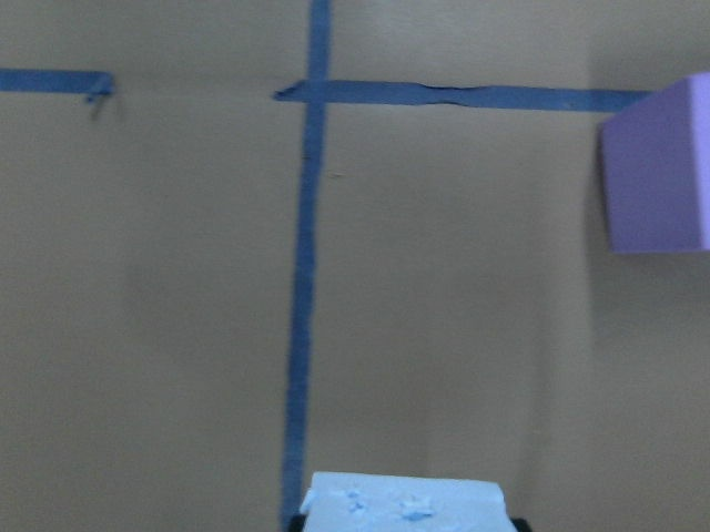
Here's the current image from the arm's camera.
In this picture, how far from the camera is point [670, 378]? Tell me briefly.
The distance from the camera to point [670, 378] is 232 millimetres.
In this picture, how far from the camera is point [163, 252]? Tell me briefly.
The distance from the camera to point [163, 252] is 224 millimetres.
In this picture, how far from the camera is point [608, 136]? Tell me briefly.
The distance from the camera to point [608, 136] is 222 millimetres.
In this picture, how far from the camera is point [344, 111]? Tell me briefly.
The distance from the camera to point [344, 111] is 226 millimetres.
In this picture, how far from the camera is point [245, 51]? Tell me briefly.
The distance from the camera to point [245, 51] is 225 millimetres.
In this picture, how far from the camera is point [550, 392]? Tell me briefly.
The distance from the camera to point [550, 392] is 230 millimetres.
